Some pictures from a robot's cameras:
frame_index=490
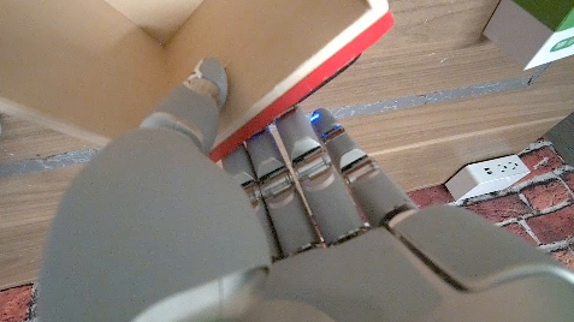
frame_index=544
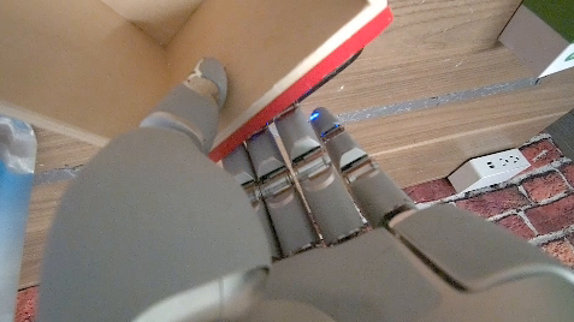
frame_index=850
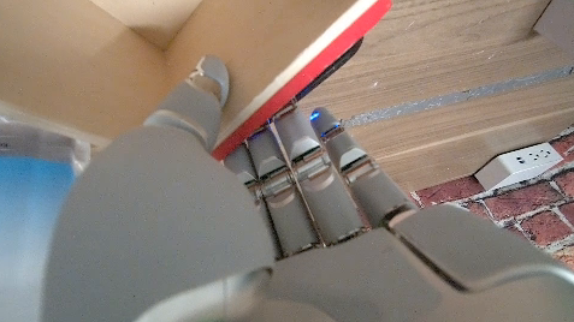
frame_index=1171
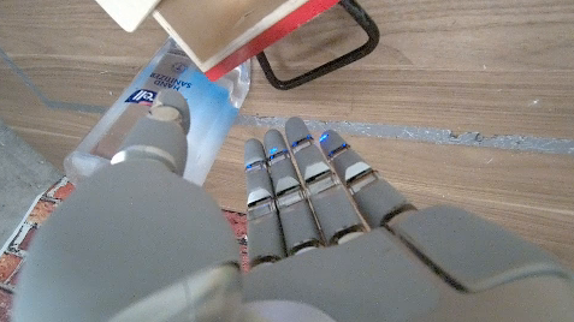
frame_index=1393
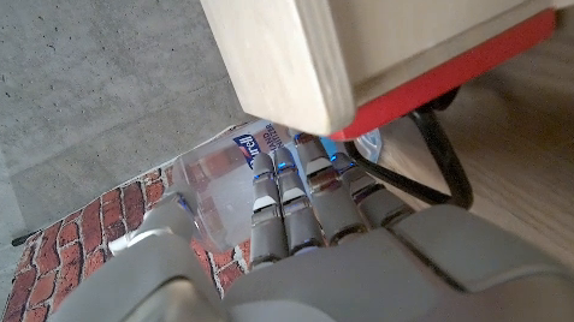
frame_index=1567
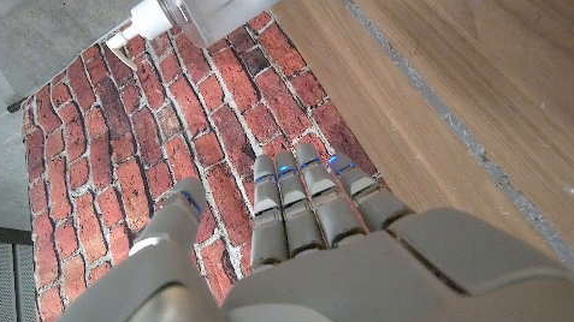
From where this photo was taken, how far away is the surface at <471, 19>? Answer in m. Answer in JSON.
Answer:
{"estimate_m": 0.21}
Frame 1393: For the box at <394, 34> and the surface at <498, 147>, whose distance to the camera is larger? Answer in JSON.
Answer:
{"estimate": "surface at <498, 147>"}
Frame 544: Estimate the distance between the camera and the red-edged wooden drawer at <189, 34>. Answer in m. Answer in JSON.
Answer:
{"estimate_m": 0.17}
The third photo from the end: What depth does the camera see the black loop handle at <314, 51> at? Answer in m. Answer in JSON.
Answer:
{"estimate_m": 0.28}
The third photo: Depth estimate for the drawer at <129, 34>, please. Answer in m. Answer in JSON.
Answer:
{"estimate_m": 0.16}
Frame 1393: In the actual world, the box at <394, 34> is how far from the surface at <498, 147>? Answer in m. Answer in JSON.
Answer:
{"estimate_m": 0.12}
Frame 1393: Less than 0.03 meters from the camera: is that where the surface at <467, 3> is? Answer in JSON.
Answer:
{"estimate": false}
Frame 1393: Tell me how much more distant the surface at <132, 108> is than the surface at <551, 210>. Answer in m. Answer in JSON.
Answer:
{"estimate_m": 0.63}
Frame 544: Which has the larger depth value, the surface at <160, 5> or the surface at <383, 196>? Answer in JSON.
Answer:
{"estimate": "surface at <160, 5>"}
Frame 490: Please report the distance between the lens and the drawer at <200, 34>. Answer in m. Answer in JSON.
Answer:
{"estimate_m": 0.16}
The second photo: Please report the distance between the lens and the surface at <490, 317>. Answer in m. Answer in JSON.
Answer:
{"estimate_m": 0.05}
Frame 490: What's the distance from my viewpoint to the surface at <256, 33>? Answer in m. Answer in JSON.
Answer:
{"estimate_m": 0.13}
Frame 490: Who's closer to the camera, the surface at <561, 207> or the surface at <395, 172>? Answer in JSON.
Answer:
{"estimate": "surface at <395, 172>"}
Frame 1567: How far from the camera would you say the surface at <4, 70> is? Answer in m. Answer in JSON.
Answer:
{"estimate_m": 0.77}
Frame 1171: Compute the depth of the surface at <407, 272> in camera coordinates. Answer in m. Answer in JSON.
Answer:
{"estimate_m": 0.06}
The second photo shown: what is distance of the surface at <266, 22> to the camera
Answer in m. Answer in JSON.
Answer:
{"estimate_m": 0.13}
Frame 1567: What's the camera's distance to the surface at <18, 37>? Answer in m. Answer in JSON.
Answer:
{"estimate_m": 0.74}
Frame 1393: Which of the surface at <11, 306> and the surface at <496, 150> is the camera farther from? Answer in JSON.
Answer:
{"estimate": "surface at <11, 306>"}
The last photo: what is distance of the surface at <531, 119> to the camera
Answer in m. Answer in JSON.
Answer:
{"estimate_m": 0.20}
